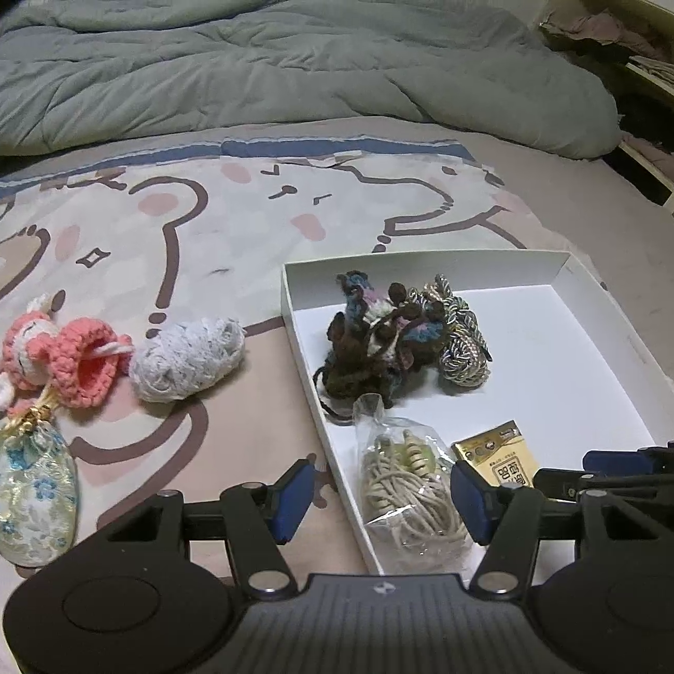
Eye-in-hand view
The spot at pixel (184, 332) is 1.6 inches above the bed.
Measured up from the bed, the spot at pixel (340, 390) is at 0.9 inches.
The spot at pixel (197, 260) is 0.0 inches above the bed.
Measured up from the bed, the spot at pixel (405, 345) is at 2.0 inches.
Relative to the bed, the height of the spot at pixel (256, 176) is 0.0 inches.
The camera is 9.1 inches above the bed.
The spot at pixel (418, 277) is 0.9 inches above the bed.
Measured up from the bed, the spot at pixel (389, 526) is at 1.9 inches.
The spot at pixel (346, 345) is 1.9 inches above the bed.
